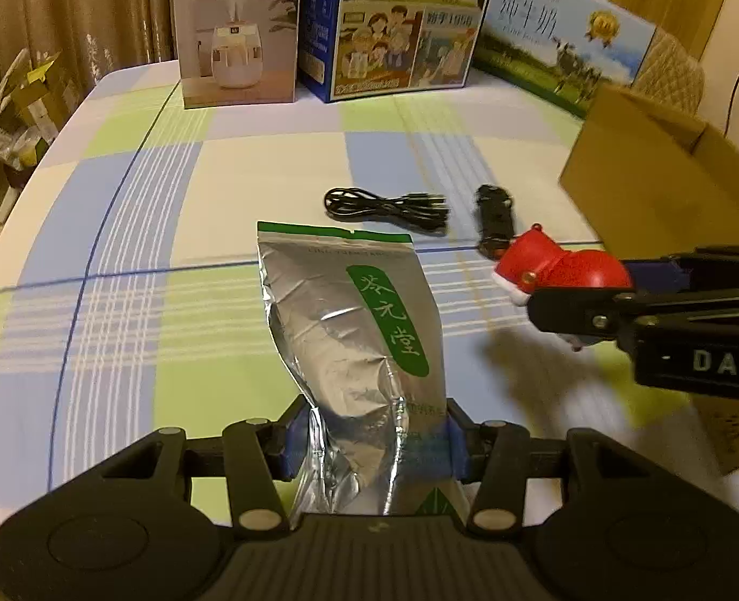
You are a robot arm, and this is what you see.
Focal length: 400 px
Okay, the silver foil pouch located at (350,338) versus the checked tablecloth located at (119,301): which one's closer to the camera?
silver foil pouch
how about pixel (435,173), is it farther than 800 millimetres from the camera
no
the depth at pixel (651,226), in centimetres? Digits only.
26.7
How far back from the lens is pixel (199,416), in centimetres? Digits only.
20.0
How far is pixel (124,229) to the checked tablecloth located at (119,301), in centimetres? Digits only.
7.4
